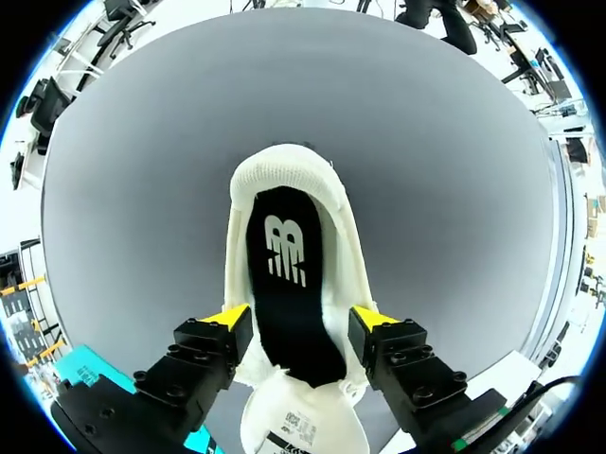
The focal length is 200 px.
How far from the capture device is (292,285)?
157mm

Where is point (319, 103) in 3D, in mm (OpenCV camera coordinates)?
(19, -137, 182)

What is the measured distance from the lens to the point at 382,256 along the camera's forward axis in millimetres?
194

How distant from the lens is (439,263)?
0.643ft

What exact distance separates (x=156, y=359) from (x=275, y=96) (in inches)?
15.98

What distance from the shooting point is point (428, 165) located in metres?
0.187

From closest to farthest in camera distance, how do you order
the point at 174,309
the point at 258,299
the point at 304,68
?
the point at 258,299 → the point at 304,68 → the point at 174,309

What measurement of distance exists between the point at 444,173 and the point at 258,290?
0.787 feet

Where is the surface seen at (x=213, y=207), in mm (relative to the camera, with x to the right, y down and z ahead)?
(-89, -25, 189)

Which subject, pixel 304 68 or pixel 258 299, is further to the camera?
pixel 304 68

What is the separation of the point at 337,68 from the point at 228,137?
15.4 centimetres

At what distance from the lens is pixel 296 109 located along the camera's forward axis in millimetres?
182

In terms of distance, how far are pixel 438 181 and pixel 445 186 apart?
1.2cm

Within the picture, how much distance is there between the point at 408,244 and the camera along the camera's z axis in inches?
7.62

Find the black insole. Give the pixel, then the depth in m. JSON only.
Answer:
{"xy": [289, 283], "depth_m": 0.157}

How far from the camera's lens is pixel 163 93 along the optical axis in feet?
0.576

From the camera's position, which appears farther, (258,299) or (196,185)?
(196,185)

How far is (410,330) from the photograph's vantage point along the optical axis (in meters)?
0.072
